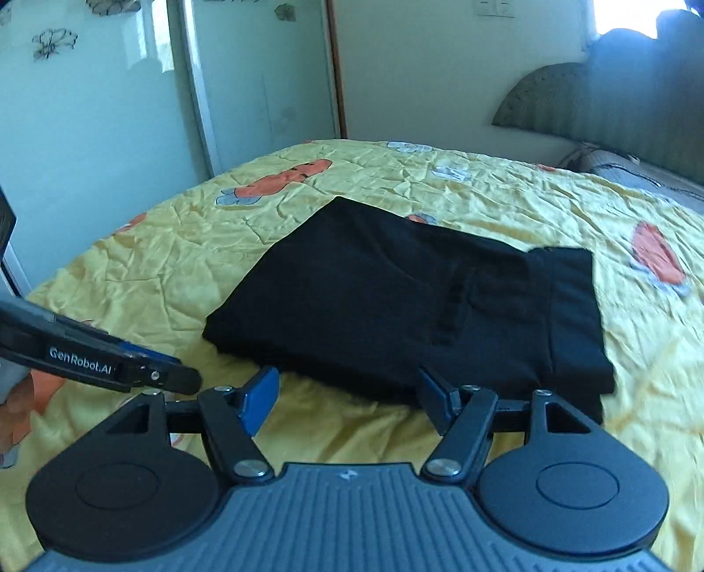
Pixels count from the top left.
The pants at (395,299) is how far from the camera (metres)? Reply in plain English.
I'd say 0.242 m.
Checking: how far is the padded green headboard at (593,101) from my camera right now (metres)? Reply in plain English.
Around 0.861 m.
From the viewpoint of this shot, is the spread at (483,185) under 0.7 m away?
Yep
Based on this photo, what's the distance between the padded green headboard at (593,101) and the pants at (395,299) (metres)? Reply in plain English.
Straight line: 1.352 m.
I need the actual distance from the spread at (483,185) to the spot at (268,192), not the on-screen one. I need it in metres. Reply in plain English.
I'd say 0.395 m.
